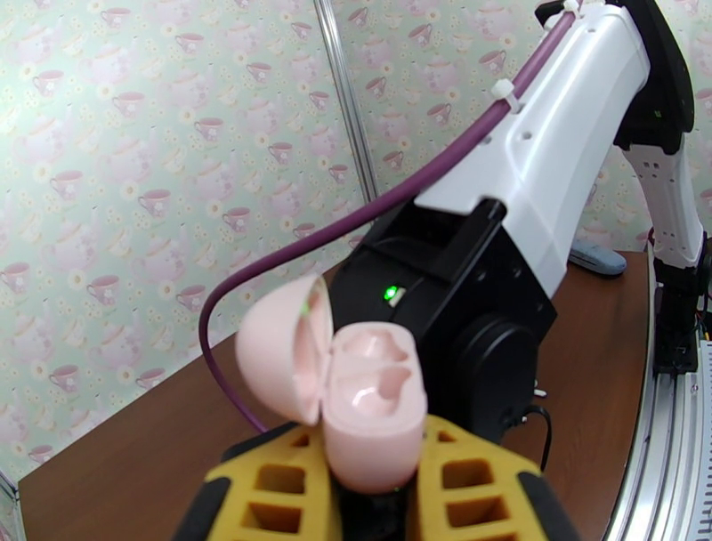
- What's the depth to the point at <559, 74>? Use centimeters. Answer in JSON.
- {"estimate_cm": 14.4}
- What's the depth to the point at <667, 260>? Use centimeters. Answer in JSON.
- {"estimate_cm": 31.3}
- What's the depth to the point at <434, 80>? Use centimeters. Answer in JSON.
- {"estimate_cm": 82.3}
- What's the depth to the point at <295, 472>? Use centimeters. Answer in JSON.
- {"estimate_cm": 6.6}
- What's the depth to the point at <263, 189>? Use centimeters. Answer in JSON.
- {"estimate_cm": 81.8}
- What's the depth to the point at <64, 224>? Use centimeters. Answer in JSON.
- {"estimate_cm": 48.3}
